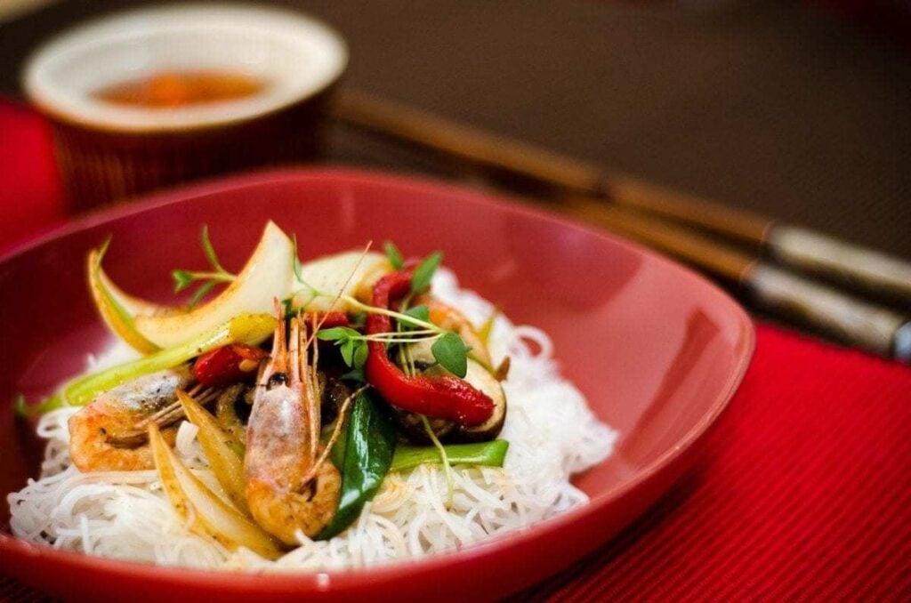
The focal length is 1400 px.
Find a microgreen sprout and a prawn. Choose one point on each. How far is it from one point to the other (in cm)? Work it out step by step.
Microgreen sprout: at (405, 322), depth ~ 38.8 cm
Prawn: at (290, 444), depth ~ 35.5 cm
Offset in the image plane ~ 4.1 cm
Depth offset = 38.8 - 35.5 = 3.3 cm
Distance = sqrt(offset in the image plane**2 + depth offset**2) = sqrt(4.1**2 + 3.3**2) = 5.3 cm
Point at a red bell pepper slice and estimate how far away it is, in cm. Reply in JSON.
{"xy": [417, 386], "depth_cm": 36.6}
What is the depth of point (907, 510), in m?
0.391
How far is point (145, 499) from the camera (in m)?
0.365
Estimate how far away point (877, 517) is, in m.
0.389
